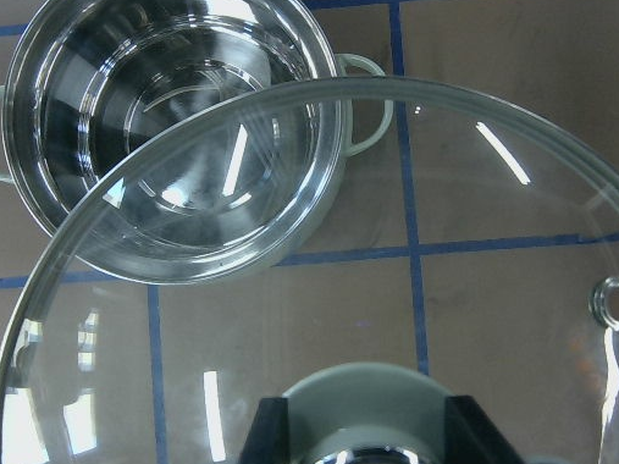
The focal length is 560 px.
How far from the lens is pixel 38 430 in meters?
0.207

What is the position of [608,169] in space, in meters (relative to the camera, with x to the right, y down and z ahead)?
(0.105, -0.022, 0.193)

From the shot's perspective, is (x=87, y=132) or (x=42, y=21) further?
(x=87, y=132)

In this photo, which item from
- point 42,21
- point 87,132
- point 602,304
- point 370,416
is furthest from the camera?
point 602,304

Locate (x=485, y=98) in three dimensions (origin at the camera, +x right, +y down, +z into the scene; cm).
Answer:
(6.1, -4.6, 19.3)

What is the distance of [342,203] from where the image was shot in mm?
508

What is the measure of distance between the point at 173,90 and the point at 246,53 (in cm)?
7.3

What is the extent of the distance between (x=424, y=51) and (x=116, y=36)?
0.881 ft

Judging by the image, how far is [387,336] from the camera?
0.504 metres

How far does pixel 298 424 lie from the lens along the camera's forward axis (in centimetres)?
14.9

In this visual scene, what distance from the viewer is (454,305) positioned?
0.502 meters

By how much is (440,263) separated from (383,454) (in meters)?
0.386

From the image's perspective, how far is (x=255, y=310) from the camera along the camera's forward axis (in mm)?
503

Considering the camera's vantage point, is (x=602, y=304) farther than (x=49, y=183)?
Yes

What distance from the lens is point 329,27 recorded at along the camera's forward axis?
1.709ft

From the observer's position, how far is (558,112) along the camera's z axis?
1.672 feet

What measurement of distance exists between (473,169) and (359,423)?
1.283 ft

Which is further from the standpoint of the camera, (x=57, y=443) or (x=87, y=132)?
(x=87, y=132)

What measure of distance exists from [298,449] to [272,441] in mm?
18

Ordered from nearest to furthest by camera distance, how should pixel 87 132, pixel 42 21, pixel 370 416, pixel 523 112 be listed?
pixel 370 416 → pixel 523 112 → pixel 42 21 → pixel 87 132

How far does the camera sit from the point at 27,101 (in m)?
0.405

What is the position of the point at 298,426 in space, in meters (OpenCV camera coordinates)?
(-0.003, 0.051, 0.149)

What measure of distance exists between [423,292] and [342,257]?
0.258 ft
